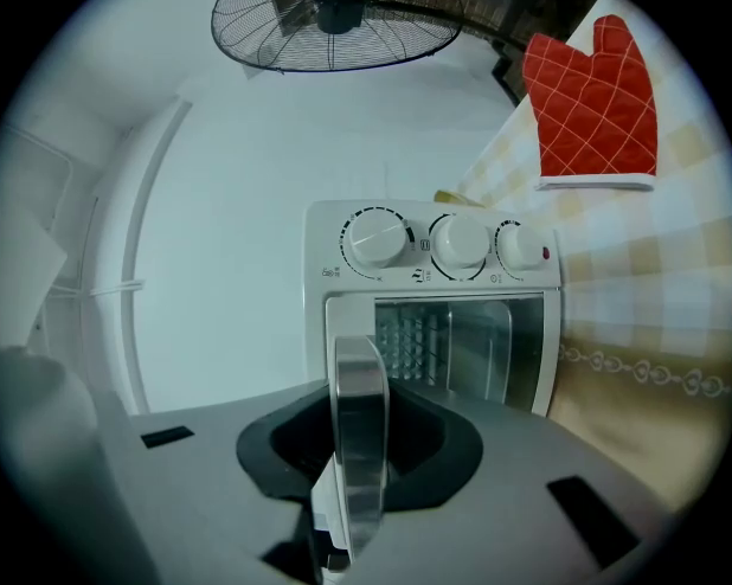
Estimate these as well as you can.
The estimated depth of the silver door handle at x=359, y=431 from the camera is 0.078 metres.
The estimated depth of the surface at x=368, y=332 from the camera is 0.132 metres.
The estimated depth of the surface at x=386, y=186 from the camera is 0.508 metres.
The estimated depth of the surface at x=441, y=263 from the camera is 0.124 metres.
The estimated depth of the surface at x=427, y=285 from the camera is 0.124 metres.
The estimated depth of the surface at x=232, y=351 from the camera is 0.483 metres.
